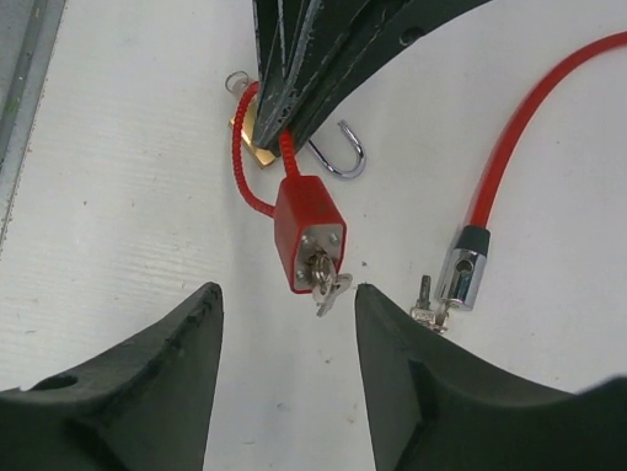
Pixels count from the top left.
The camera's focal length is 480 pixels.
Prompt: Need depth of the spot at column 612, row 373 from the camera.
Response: 14.9 inches

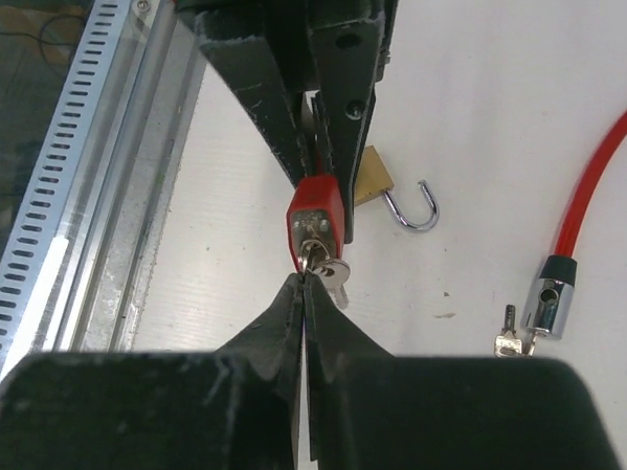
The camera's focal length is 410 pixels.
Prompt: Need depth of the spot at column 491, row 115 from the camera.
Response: 14.0 inches

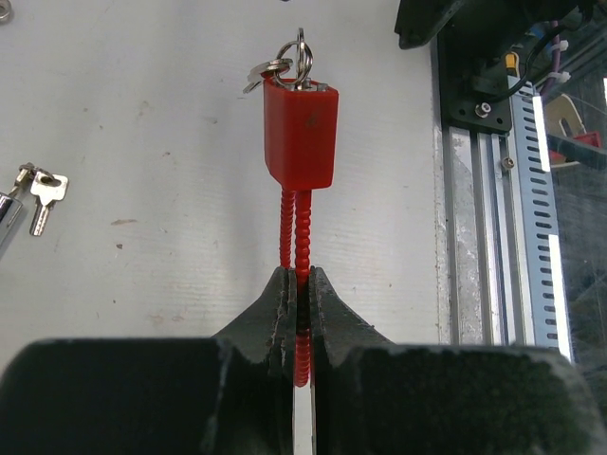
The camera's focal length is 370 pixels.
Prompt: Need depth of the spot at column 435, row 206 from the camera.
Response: 12.2 inches

